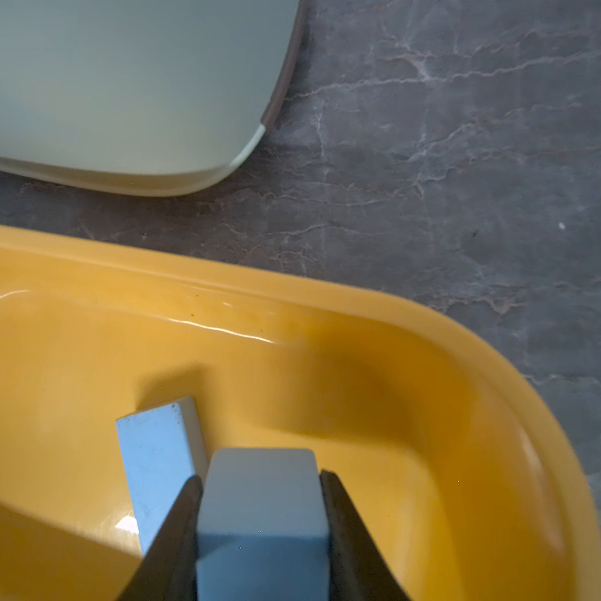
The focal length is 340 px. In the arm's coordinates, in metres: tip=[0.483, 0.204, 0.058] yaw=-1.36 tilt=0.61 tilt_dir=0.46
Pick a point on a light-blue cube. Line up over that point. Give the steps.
Light-blue cube: at (259, 521)
Going straight down, the gripper lands at: (261, 490)
Offset right in the image ~ 0.003 m
Offset up in the image ~ 0.001 m
Image right, in the arm's axes = (cos(yaw), sin(yaw)) = (cos(-1.36), sin(-1.36)) = (0.209, -0.978)
Image up, in the arm's axes = (-sin(yaw), cos(yaw)) = (0.978, 0.209)
Move = offset right * image right + offset up * image up = 0.003 * (0.209, -0.978) + 0.001 * (0.978, 0.209) = (0.002, -0.003) m
Goal = tip + move = (0.483, 0.204) + (0.002, -0.003) = (0.485, 0.201) m
Distance to move = sqrt(0.002**2 + (-0.003)**2) = 0.004 m
Lined up already (within 0.02 m)? 0.004 < 0.02, so yes
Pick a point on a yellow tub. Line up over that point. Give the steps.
Yellow tub: at (152, 265)
Going straight down, the gripper lands at: (261, 490)
Offset right in the image ~ -0.023 m
Offset up in the image ~ 0.056 m
Image right, in the arm's axes = (cos(yaw), sin(yaw)) = (cos(-1.36), sin(-1.36)) = (0.209, -0.978)
Image up, in the arm's axes = (-sin(yaw), cos(yaw)) = (0.978, 0.209)
Move = offset right * image right + offset up * image up = -0.023 * (0.209, -0.978) + 0.056 * (0.978, 0.209) = (0.050, 0.034) m
Goal = tip + move = (0.483, 0.204) + (0.050, 0.034) = (0.533, 0.238) m
Distance to move = sqrt(0.050**2 + 0.034**2) = 0.060 m
Lined up already (within 0.02 m)? 0.060 >= 0.02, so no
